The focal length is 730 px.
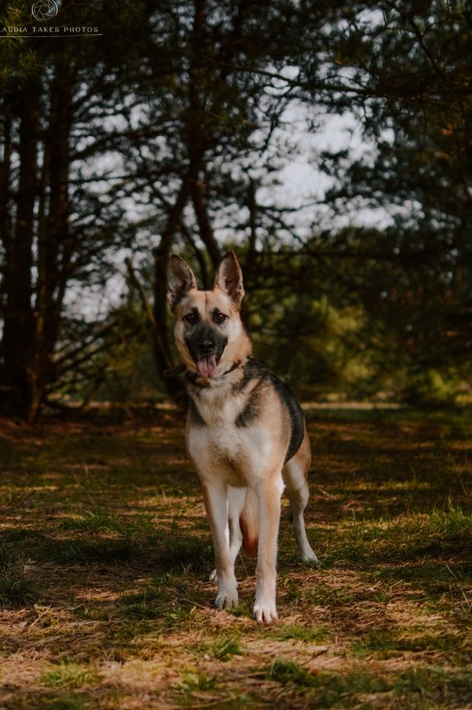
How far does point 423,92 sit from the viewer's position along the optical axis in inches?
235

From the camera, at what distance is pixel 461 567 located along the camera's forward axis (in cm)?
433

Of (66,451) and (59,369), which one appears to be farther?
(59,369)

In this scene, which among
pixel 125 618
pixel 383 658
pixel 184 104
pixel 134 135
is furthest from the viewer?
pixel 134 135

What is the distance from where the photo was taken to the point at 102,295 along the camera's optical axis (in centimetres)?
1299

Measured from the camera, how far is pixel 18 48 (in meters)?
5.76

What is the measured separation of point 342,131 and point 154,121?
12.5ft

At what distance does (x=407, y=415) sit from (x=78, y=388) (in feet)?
22.4

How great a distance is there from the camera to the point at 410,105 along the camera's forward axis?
626cm

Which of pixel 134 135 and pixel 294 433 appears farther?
pixel 134 135

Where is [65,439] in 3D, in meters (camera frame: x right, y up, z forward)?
(-2.71, -1.35, 11.63)

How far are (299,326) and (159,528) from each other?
9.99 m

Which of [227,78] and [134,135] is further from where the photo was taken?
[134,135]

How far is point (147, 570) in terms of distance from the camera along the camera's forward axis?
4.64m

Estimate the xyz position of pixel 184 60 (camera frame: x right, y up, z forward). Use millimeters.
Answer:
(-563, 3239, 8099)

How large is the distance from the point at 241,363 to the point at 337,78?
11.0 feet

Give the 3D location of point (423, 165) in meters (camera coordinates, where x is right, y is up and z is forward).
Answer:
(3.20, 3.23, 12.53)

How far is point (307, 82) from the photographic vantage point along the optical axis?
6.19 meters

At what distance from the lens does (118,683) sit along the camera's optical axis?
2893mm

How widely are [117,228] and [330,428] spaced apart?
5.11 m

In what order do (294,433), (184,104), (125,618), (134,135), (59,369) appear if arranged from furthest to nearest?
(59,369)
(134,135)
(184,104)
(294,433)
(125,618)

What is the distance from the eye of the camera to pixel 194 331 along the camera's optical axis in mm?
4283

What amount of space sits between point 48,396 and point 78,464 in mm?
4586
